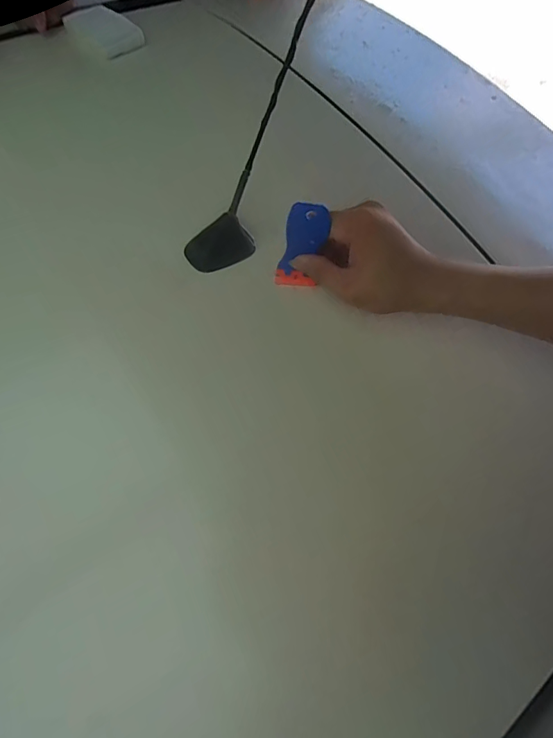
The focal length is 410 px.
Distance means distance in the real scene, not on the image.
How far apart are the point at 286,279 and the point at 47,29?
0.500 metres

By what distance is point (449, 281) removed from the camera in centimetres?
33.2

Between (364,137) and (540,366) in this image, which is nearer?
(540,366)

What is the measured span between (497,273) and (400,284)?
0.235ft

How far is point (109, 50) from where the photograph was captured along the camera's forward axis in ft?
1.695

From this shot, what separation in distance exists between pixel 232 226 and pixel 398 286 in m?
0.167

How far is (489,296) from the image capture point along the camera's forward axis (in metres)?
0.328

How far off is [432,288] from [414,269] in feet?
0.070

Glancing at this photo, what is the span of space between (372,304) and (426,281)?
0.046m

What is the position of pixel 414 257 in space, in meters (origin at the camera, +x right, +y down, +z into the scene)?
(0.111, -0.091, 0.335)

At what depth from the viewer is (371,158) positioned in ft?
1.591

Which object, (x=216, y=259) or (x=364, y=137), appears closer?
(x=216, y=259)

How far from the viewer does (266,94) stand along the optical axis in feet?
1.774

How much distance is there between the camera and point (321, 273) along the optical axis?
365mm

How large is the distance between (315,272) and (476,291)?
0.133 metres

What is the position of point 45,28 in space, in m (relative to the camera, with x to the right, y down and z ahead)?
(-0.306, -0.452, 0.537)

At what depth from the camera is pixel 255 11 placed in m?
0.642

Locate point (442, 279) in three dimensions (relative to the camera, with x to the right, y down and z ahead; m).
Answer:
(0.133, -0.072, 0.332)

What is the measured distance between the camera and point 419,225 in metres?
0.462

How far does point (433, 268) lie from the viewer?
33.4cm
